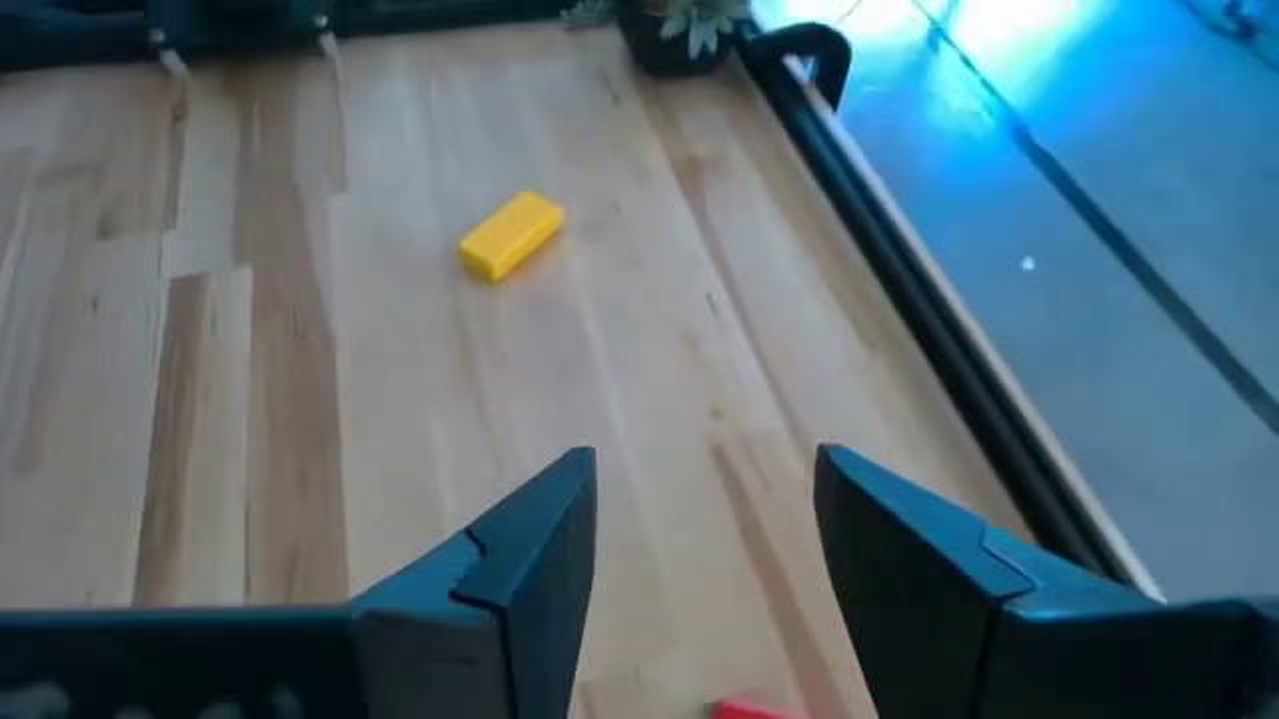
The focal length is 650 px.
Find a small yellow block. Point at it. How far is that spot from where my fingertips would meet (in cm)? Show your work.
Where the fingertips would meet: at (714, 473), depth ≈ 10.9 cm
Small yellow block: at (516, 230), depth ≈ 38.8 cm
Ahead = object depth - fingertip depth = 38.8 - 10.9 = 27.9 cm
Right of the fingertips ≈ -9.1 cm
Down from the fingertips ≈ -9.7 cm
Straight-line distance = √(ahead² + right² + down²) = √(27.9² + (-9.1)² + (-9.7)²) = 30.9 cm
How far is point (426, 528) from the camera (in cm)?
30.1
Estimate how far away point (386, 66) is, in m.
0.483
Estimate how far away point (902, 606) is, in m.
0.076
